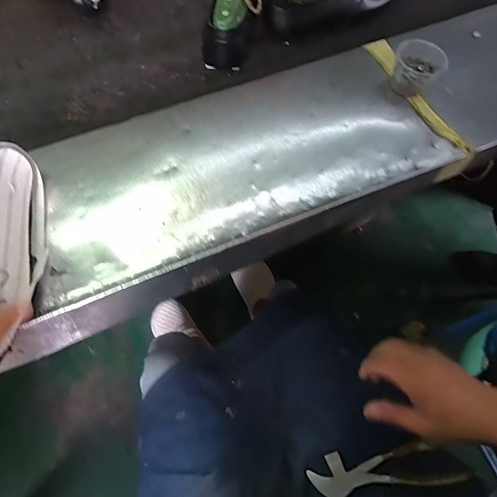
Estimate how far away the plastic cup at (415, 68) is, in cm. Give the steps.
Opposite edges: (393, 67), (447, 67)
Real span ≈ 7.3 cm
Apparent span = 447 - 393 = 54 px
Focal length ≈ 350 px
Distance = focal length · real span / apparent span = 350 · 7.3 / 54 = 47.3 cm
